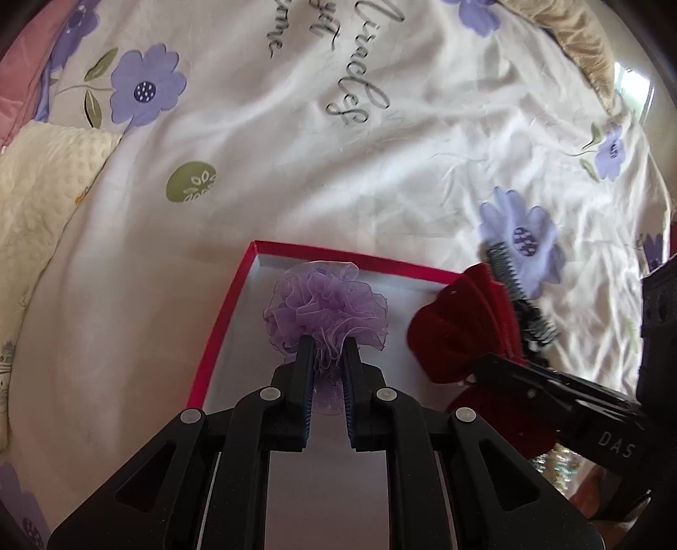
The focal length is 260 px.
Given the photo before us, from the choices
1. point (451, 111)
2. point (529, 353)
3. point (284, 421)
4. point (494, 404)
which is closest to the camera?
point (284, 421)

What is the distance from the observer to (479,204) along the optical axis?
268mm

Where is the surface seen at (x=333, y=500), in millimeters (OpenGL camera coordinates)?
(4, -135, -115)

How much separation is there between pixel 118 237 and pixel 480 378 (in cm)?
31.6

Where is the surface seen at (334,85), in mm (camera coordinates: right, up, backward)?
(9, 234, -254)

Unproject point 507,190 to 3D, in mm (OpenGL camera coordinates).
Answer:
(249, 121, -283)

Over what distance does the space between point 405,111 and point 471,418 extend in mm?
334

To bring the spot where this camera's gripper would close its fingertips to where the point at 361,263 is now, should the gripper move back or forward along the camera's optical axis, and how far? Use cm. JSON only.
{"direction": "forward", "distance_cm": 6.5}

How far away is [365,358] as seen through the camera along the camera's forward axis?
0.567ft

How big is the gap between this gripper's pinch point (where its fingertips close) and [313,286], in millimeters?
31

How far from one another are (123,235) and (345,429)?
25.9cm

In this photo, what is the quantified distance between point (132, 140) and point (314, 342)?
1.170 ft

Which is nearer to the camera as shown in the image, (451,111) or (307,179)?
(307,179)

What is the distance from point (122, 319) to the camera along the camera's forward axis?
0.524 feet

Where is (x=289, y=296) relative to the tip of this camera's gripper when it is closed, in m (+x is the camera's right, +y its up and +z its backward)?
(-0.019, 0.025, -0.001)

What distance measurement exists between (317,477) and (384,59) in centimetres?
40.8

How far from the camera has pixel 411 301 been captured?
0.198 m

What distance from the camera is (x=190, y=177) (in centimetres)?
23.4

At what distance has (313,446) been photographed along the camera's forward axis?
0.136 m

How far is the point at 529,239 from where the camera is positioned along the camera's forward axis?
26.3 cm

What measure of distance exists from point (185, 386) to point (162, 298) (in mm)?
73

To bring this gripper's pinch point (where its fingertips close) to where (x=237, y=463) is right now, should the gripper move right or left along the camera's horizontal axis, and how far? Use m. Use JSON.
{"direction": "left", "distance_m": 0.021}

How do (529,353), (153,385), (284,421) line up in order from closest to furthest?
1. (284,421)
2. (153,385)
3. (529,353)

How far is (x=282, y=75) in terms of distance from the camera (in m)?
0.237

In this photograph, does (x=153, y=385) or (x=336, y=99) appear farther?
(x=336, y=99)

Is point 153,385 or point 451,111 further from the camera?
point 451,111

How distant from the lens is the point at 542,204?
284 millimetres
